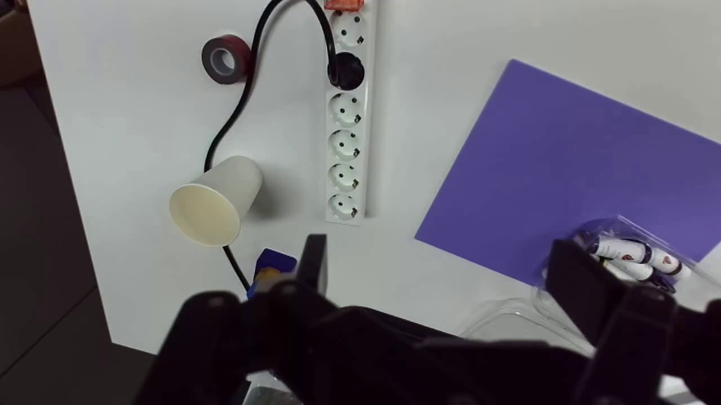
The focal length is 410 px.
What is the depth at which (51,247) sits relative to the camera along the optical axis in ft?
4.20

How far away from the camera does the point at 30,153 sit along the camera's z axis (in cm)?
122.0

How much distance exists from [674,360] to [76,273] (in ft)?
5.30

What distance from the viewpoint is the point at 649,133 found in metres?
0.45

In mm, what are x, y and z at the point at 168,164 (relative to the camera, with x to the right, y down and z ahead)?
(-277, -57, 591)

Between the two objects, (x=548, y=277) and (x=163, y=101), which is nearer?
(x=548, y=277)

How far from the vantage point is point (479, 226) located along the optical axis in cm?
54.7

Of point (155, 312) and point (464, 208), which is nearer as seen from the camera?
point (464, 208)

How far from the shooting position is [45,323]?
125.4 cm

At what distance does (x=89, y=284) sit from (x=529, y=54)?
1.52 metres

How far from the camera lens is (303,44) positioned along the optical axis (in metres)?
0.47

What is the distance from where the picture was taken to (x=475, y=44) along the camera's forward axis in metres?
0.43

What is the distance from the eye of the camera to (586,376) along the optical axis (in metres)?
0.08

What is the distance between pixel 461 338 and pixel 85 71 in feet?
2.16

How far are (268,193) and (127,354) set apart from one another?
1.31 m

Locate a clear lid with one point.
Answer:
(507, 315)

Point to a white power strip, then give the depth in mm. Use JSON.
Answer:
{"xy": [345, 129], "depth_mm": 467}

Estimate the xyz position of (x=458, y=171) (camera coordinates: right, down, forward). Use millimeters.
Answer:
(120, -41, 512)

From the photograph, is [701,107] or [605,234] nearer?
[701,107]
